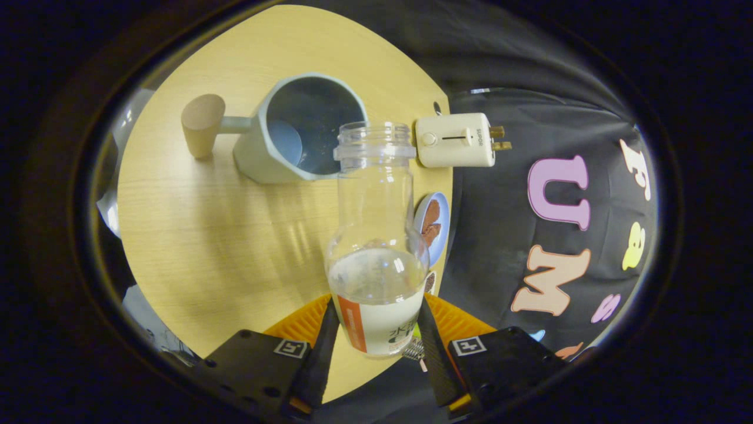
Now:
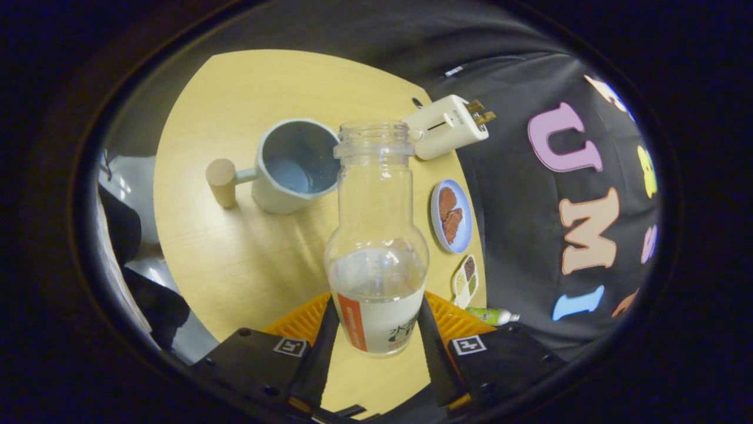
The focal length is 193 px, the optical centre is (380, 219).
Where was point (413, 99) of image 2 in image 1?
[434, 103]
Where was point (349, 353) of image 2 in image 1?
hidden
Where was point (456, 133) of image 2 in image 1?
[469, 152]
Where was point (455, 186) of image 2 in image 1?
[442, 202]
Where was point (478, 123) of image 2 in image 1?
[492, 149]
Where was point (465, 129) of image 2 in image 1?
[481, 151]
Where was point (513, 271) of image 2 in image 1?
[464, 296]
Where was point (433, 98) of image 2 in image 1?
[453, 110]
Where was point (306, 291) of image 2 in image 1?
[258, 277]
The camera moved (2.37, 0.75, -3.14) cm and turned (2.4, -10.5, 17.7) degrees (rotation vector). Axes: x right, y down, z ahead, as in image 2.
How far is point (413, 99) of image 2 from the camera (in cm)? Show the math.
In image 1: (434, 103)
Lens distortion: too large to triangulate
Estimated depth ≈ 49.8 cm
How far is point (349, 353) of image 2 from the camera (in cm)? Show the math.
In image 1: hidden, so can't triangulate
Estimated depth ≈ 23.9 cm
